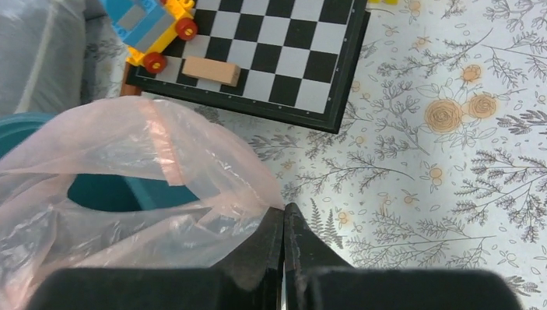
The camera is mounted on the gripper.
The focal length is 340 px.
The spot at pixel column 431, row 218 is how far from the camera? 14.4 inches
Depth of the spot at pixel column 219, row 225 from the viewer? 6.2 inches
Tell me how far into the scene the spot at pixel column 375, row 206 sits, measured from the camera. 15.3 inches
Looking at this photo, what's the depth of the spot at pixel column 299, row 84? 15.8 inches
